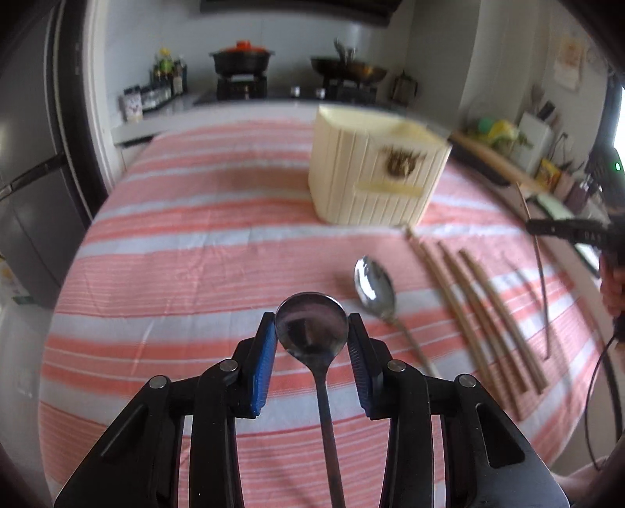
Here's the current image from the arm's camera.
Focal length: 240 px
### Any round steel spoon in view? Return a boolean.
true

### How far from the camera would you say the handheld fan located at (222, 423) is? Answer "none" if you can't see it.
none

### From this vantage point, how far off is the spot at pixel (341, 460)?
12.5 cm

